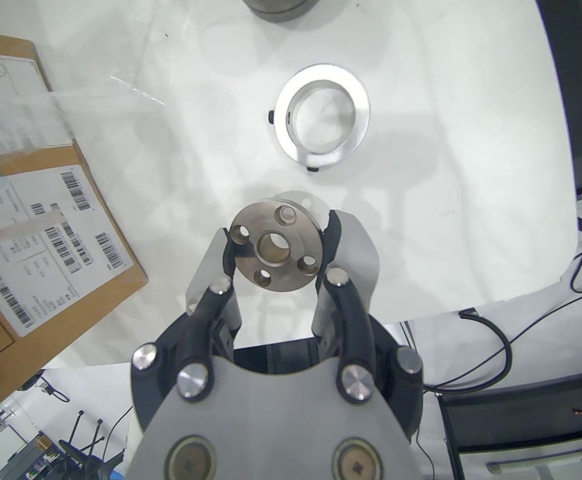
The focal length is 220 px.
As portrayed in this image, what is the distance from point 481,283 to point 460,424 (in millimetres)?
1068

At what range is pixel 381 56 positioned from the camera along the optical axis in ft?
0.335

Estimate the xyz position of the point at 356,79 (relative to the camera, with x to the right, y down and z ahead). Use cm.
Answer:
(3.7, -7.1, 9.8)

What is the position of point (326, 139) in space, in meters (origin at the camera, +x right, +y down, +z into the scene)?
(0.027, -0.053, 0.125)

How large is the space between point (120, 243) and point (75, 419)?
4.052 metres

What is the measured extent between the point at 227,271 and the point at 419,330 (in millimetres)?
925

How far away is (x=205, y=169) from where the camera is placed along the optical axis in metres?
0.155

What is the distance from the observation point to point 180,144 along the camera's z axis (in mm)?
153

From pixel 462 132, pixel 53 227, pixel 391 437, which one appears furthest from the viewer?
pixel 53 227

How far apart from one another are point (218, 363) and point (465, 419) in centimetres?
118.5

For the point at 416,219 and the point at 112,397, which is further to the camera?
the point at 112,397

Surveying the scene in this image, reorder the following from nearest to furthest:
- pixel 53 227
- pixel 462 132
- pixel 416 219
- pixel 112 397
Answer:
pixel 462 132
pixel 416 219
pixel 53 227
pixel 112 397

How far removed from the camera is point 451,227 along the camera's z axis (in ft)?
0.403

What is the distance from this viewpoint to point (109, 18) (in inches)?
5.12

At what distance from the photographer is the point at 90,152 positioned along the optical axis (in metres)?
0.179

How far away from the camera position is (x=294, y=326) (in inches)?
7.55

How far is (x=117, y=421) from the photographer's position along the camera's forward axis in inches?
79.52

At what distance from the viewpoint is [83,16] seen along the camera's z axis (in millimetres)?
134

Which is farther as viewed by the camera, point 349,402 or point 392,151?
point 392,151

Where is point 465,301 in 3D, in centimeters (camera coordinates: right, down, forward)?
(12.7, 4.9, 13.7)

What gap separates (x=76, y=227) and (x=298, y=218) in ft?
0.600

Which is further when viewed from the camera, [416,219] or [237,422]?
[416,219]

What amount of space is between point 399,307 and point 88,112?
0.284m
